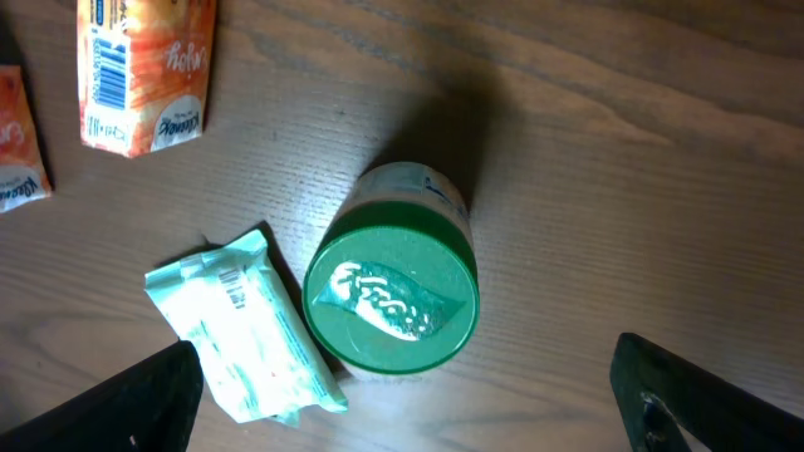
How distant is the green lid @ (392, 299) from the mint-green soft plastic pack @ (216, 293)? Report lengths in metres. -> 0.136 metres
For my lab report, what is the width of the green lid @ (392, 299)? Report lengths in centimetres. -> 6.3 centimetres
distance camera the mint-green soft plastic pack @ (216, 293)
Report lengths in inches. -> 9.3 inches
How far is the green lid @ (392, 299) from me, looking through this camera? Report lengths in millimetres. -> 149 millimetres
